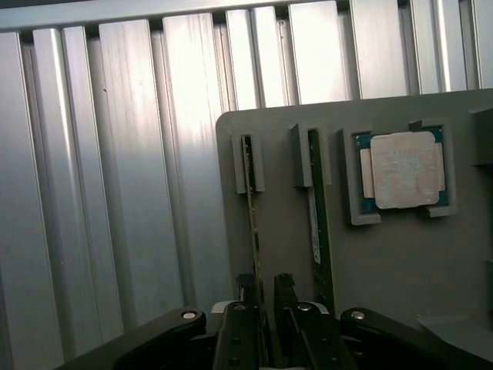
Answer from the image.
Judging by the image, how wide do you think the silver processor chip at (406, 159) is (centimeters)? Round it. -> 4 cm.
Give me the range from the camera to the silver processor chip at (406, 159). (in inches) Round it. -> 7 in.
